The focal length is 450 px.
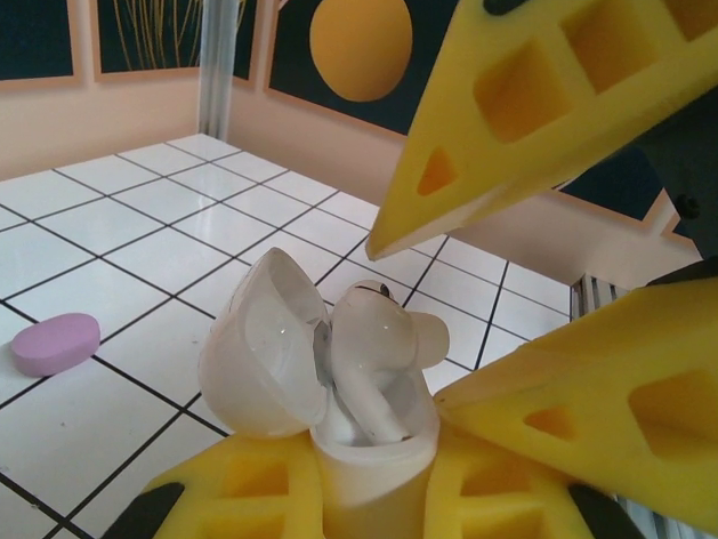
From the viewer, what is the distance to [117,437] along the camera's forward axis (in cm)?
31.4

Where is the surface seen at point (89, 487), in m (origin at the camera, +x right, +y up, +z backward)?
(-0.171, -0.138, -0.283)

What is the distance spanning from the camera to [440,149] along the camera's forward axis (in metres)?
0.062

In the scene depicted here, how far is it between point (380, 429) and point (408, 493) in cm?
1.0

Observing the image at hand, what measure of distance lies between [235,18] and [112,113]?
274mm

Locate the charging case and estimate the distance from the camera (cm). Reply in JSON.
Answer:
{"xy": [371, 496], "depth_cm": 6.6}

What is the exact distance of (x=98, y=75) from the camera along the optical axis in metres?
0.625

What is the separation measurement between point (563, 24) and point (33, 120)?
0.689 meters

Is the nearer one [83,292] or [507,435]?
[507,435]

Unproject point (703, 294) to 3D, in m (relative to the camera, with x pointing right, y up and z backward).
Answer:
(0.054, -0.004, -0.071)

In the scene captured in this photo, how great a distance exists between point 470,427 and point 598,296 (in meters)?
0.705

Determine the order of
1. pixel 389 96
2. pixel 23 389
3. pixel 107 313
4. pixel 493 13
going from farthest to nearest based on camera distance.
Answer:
pixel 389 96, pixel 107 313, pixel 23 389, pixel 493 13

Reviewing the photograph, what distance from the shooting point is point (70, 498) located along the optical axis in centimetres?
27.5

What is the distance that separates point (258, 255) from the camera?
0.547 metres

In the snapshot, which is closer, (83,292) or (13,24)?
(83,292)

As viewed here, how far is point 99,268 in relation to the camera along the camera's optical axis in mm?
457

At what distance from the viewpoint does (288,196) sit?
2.300 ft

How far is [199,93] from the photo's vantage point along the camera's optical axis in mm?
824
